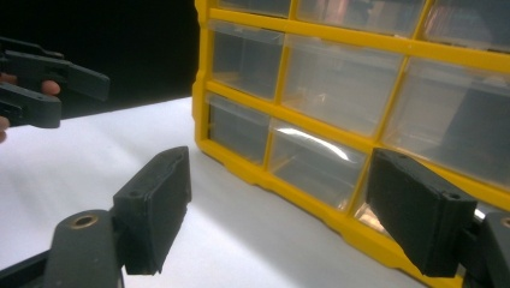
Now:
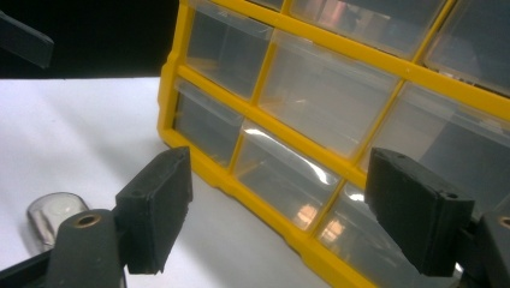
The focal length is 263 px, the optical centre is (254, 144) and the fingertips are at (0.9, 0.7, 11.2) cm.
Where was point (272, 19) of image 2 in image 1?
[282, 26]
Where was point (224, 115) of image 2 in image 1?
[252, 118]
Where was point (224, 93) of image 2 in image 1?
[249, 97]
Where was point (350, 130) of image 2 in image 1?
[368, 112]
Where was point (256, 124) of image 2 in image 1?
[282, 120]
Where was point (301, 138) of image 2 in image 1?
[324, 126]
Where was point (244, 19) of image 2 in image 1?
[258, 31]
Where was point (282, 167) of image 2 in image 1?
[311, 156]
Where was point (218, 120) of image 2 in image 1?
[247, 124]
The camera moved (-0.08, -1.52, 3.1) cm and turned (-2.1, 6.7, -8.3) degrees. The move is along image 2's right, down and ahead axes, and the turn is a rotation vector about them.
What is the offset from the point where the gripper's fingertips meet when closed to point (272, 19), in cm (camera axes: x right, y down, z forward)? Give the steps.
Match in image 1: (282, 26)
Lens distortion: small
Without the rotation = (282, 26) rotated by (2.1, -6.7, 8.3) degrees = (269, 19)
Disparity in x = 269 − 272 = -3 px, too small to triangulate
Depth ≈ 24.3 cm
Right of the camera = (x − centre x) × depth ÷ focal length = (272 − 254) × 24.3 ÷ 263 = 1.7 cm
Down from the camera = (y − centre y) × depth ÷ focal length = (19 − 144) × 24.3 ÷ 263 = -11.5 cm
From the fingertips = (right, down, depth) − fingertips = (1.7, -11.5, 24.3) − (0.9, 0.7, 11.2) = (0.8, -12.2, 13.1) cm
Would closing now pinch that exact spot? no
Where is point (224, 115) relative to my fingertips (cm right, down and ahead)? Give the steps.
Match in image 1: (252, 118)
Lens distortion: small
Without the rotation = (252, 118) rotated by (2.1, -6.7, 8.3) degrees = (226, 106)
Disparity in y = 106 − 115 = -9 px, too small to triangulate
Depth ≈ 30.0 cm
Right of the camera = (x − centre x) × depth ÷ focal length = (224 − 254) × 30.0 ÷ 263 = -3.4 cm
Down from the camera = (y − centre y) × depth ÷ focal length = (115 − 144) × 30.0 ÷ 263 = -3.3 cm
From the fingertips = (right, down, depth) − fingertips = (-3.4, -3.3, 30.0) − (0.9, 0.7, 11.2) = (-4.3, -4.0, 18.8) cm
Would closing now pinch that exact spot? no
